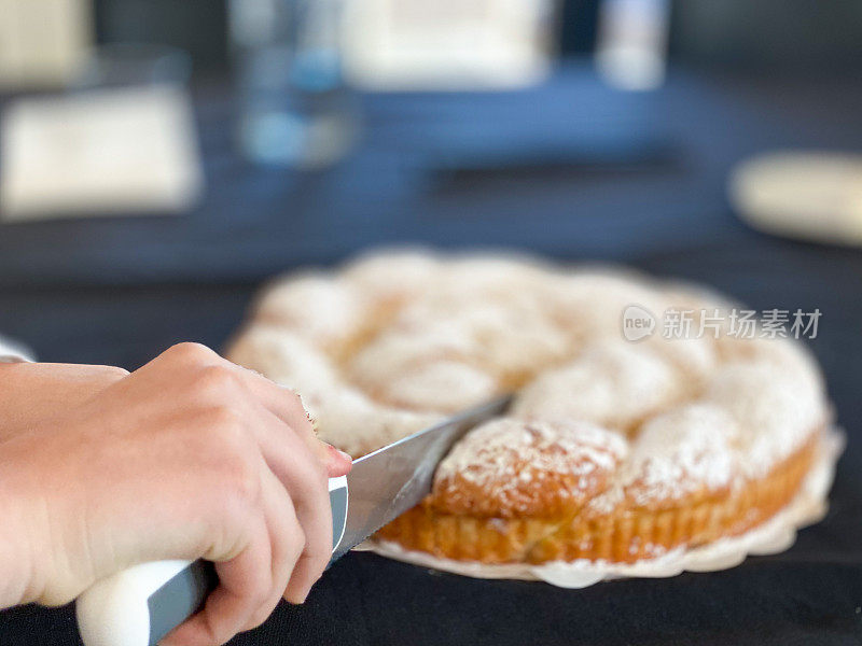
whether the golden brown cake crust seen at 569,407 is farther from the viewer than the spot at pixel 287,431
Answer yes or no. yes
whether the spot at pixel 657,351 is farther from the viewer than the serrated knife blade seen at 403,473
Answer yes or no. yes
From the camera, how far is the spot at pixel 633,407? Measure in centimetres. ~62 centimetres
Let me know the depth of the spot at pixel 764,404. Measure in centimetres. ~62 centimetres
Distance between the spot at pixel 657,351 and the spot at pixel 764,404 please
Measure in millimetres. ~67 millimetres
